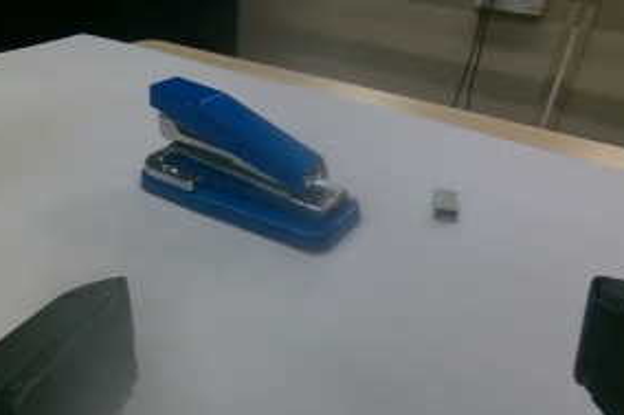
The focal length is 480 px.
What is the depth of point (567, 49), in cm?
123.8
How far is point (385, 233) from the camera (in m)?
0.264
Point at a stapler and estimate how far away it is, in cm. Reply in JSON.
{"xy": [231, 170], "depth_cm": 26.9}
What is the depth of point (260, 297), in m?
0.221
